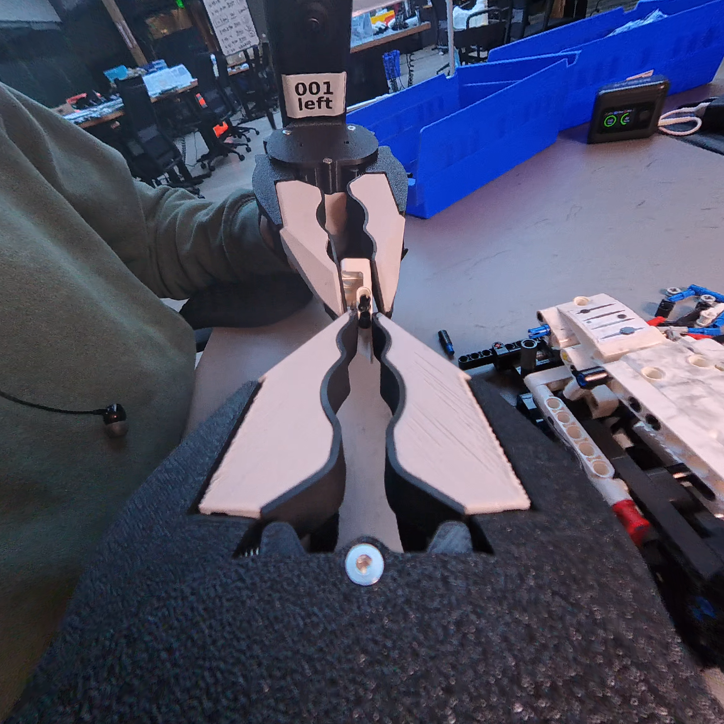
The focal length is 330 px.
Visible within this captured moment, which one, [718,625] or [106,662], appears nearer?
[106,662]

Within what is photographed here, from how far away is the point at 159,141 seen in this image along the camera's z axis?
2975 mm

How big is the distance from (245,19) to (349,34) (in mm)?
2413

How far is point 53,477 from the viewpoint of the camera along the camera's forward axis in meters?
0.191

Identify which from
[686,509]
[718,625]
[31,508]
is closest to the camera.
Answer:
[718,625]

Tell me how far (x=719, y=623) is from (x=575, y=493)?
0.258ft

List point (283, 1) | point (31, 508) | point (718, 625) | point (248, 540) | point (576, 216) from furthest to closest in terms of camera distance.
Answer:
point (576, 216)
point (31, 508)
point (283, 1)
point (718, 625)
point (248, 540)

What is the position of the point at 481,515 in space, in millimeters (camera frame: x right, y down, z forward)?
(23, 29, 64)

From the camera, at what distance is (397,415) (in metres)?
0.087

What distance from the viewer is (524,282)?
0.292 meters

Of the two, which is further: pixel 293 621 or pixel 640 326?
pixel 640 326

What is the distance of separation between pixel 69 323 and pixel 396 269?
0.733 feet

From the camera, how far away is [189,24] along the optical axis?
15.606 feet

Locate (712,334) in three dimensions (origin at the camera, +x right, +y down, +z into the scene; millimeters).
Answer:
(225, -18, 209)

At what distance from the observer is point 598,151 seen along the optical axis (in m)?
0.427

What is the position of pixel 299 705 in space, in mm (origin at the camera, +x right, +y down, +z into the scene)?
(-7, 40, 41)

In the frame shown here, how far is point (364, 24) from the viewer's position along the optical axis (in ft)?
7.319

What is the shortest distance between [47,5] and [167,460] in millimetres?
7904

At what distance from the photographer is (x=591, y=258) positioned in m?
0.292

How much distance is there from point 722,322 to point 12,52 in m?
7.328

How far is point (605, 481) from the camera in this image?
0.119m

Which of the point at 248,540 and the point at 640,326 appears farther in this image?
the point at 640,326

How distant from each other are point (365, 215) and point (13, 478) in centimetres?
22.9
